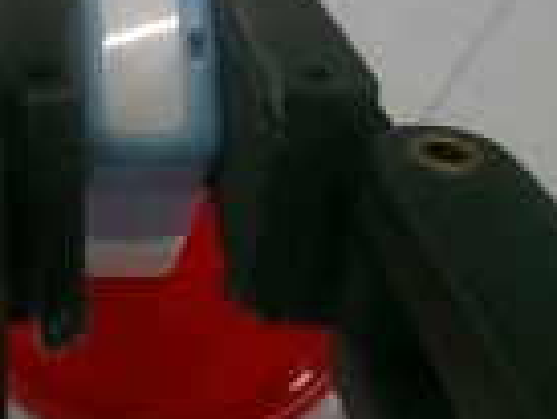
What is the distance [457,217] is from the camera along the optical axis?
76 millimetres

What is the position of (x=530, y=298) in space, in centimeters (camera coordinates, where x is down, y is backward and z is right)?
(0.6, -6.8, 1.7)

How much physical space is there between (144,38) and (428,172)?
39 millimetres

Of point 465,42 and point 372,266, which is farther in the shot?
point 465,42

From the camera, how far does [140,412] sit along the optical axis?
13.7 cm

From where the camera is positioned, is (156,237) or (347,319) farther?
(156,237)

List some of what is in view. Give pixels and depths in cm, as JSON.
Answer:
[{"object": "red filling", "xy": [172, 368], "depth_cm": 14.0}]

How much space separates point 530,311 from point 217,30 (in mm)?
52

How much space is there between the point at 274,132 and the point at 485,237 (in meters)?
0.02

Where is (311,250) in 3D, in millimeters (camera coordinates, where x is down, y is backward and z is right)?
(4, -94, 3)

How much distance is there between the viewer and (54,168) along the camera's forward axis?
0.08 m

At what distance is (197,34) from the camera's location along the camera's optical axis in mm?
104

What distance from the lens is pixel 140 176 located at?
0.336ft

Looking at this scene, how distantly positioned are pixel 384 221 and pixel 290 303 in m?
0.02

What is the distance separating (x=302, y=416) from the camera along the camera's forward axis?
6.13 inches

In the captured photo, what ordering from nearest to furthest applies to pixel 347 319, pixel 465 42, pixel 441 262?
pixel 441 262
pixel 347 319
pixel 465 42

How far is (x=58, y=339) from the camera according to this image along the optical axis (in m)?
0.10

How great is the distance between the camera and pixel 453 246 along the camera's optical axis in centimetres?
7.3
